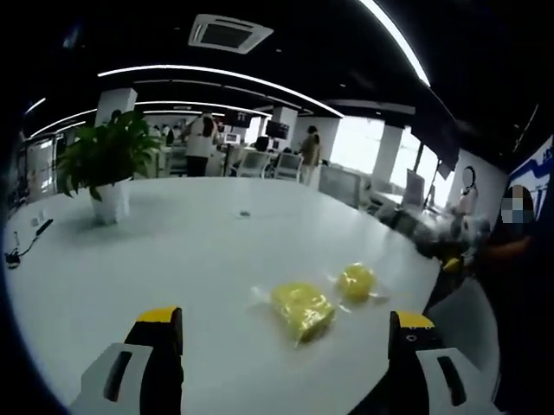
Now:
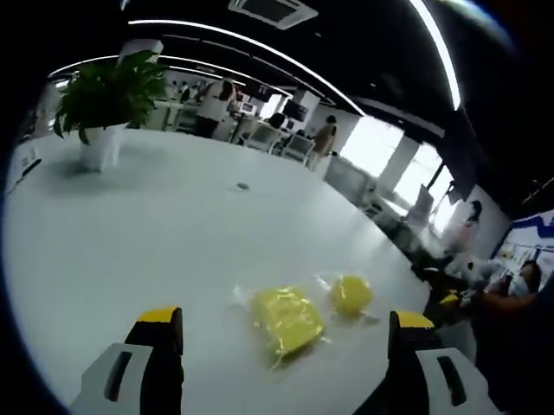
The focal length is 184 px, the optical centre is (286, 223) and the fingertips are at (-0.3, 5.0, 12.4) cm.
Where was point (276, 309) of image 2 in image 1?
[289, 299]
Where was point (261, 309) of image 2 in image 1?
[277, 300]
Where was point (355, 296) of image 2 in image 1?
[361, 283]
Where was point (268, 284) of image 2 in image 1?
[281, 285]
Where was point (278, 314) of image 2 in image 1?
[291, 302]
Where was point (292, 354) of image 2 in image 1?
[309, 336]
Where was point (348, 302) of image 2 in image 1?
[355, 288]
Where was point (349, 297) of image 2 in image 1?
[355, 284]
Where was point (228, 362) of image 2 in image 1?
[254, 349]
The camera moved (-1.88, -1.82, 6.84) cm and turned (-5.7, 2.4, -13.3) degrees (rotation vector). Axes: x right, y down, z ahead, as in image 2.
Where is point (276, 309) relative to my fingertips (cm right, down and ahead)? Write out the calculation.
Same point in image 1: (289, 299)
Lens distortion: small
Without the rotation = (289, 299) rotated by (5.7, -2.4, 13.3) degrees = (266, 276)
Parallax in y = 276 - 309 = -33 px
Pixels from centre = 276 - 223 = 53 px
Depth = (focal length * move down - pixels from centre * move ahead) / parallax = (184 * (-1.82) - 53 * 6.84) / (-33) = (-334.88 - 362.52) / (-33) = -697.4 / (-33) = 21.1 cm
Right of the camera ≈ -1.2 cm
Down from the camera ≈ 10.8 cm
From the fingertips = (right, down, depth) - fingertips = (-1.2, 10.8, 21.1) - (-0.3, 5.0, 12.4) = (-0.9, 5.8, 8.7) cm
If I closed now, would that point be between the fingertips? no
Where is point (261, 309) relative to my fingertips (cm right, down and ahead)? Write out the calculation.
Same point in image 1: (277, 300)
Lens distortion: small
Without the rotation = (277, 300) rotated by (5.7, -2.4, 13.3) degrees = (255, 275)
Parallax in y = 275 - 309 = -34 px
Pixels from centre = 275 - 223 = 52 px
Depth = (focal length * move down - pixels from centre * move ahead) / parallax = (184 * (-1.82) - 52 * 6.84) / (-34) = (-334.88 - 355.68) / (-34) = -690.56 / (-34) = 20.3 cm
Right of the camera ≈ -2.9 cm
Down from the camera ≈ 10.3 cm
From the fingertips = (right, down, depth) - fingertips = (-2.9, 10.3, 20.3) - (-0.3, 5.0, 12.4) = (-2.6, 5.3, 7.9) cm
If I closed now, would that point be between the fingertips? no
